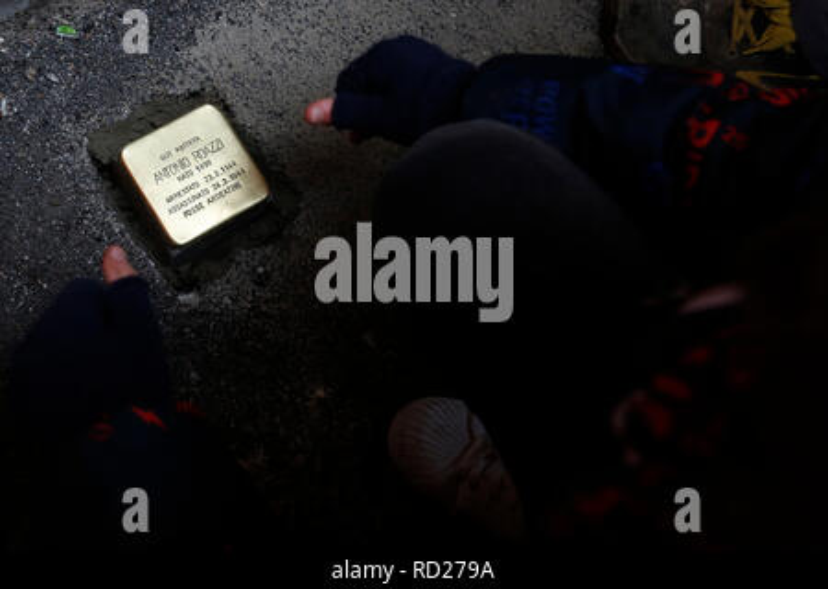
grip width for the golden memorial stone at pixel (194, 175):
113 mm
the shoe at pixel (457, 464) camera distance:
721 mm
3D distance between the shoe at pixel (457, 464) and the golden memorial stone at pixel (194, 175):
317 mm
